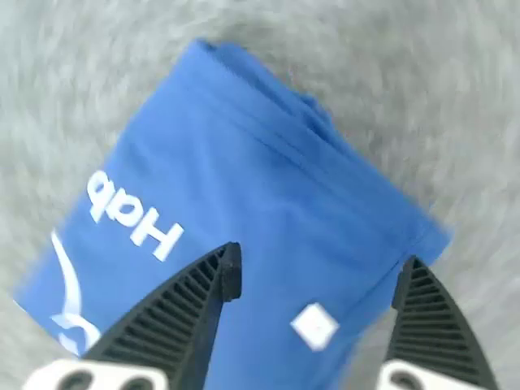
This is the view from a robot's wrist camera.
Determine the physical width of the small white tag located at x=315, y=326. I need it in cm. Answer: approximately 2.0 cm
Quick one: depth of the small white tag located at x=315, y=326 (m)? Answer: approximately 0.184 m
